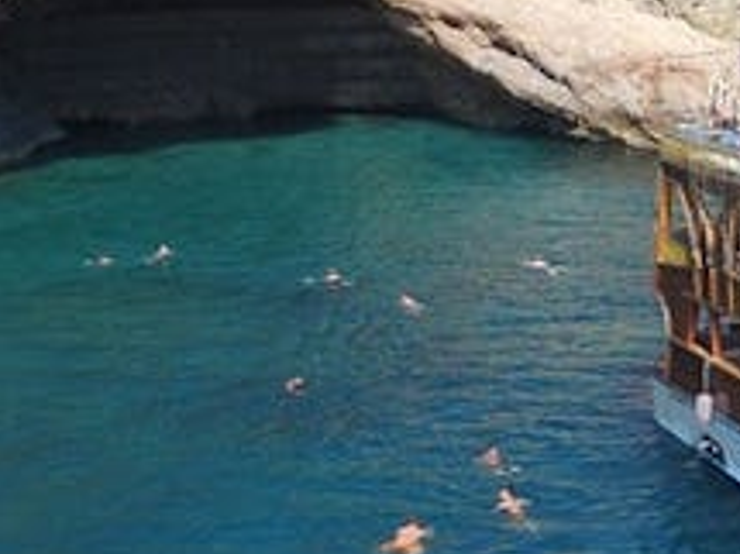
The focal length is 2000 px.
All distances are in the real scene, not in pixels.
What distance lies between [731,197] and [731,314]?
6.10ft

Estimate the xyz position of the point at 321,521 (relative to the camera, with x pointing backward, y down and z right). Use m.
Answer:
(-31.03, 3.69, -0.65)

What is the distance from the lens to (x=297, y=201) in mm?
58468

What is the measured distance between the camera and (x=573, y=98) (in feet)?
208

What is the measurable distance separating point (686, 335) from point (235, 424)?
8.54 meters

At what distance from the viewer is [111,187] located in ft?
203

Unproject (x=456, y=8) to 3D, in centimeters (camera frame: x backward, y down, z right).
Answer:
(-6275, -823, 276)

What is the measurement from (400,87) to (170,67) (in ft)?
26.2

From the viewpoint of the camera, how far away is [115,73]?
74008mm

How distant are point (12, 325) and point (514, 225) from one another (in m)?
14.1

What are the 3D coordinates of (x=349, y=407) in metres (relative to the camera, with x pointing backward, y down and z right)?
(-36.88, 2.36, -0.28)

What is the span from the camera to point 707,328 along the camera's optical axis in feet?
103

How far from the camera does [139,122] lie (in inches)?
2922

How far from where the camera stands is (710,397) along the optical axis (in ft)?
101

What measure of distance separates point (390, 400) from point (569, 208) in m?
18.9

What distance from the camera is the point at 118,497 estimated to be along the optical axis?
107ft

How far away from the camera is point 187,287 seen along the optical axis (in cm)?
4770
